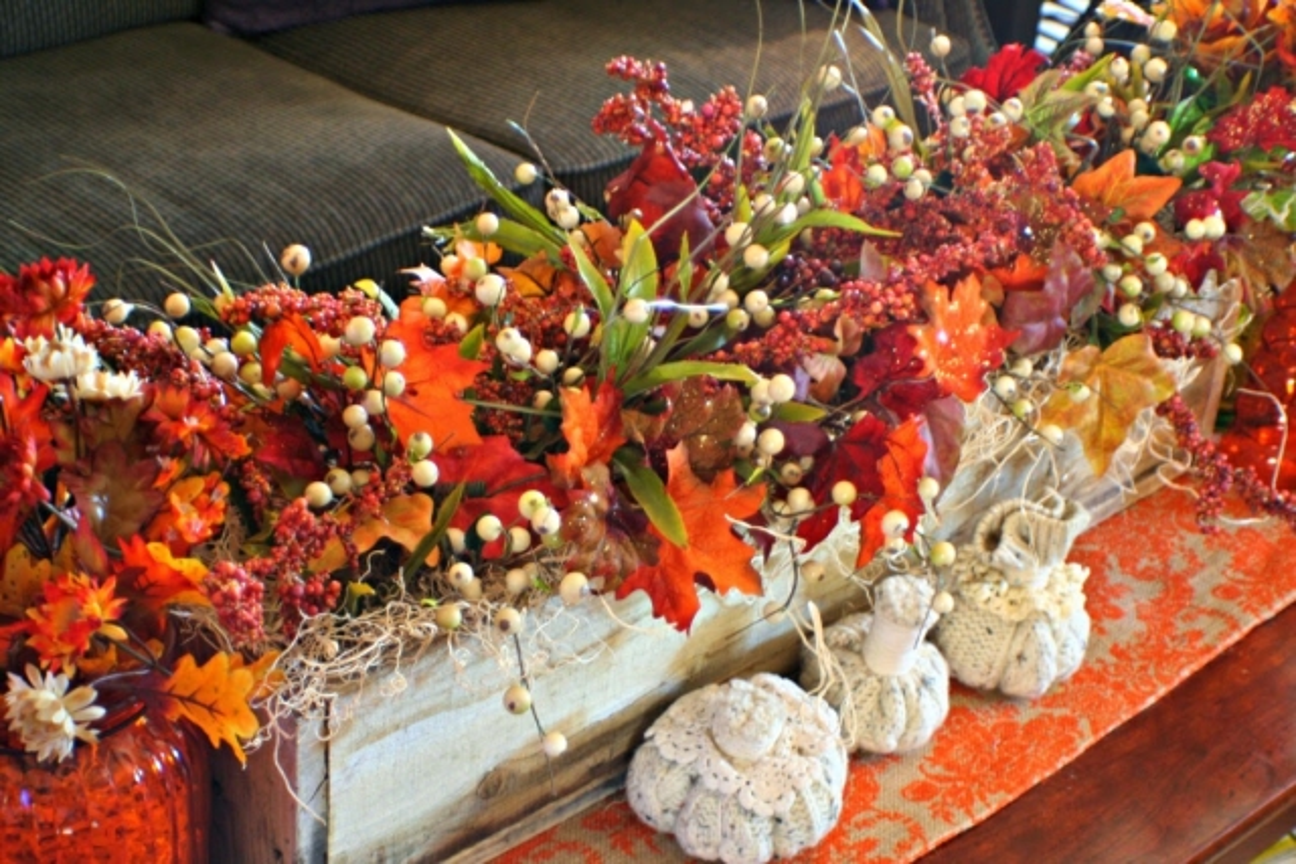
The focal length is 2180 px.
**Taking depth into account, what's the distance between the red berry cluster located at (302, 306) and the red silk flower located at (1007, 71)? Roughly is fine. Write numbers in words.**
two feet

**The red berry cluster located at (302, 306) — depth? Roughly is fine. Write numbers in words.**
four feet

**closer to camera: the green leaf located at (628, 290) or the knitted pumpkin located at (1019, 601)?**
the green leaf

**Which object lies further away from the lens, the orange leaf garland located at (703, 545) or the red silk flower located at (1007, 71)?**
the red silk flower

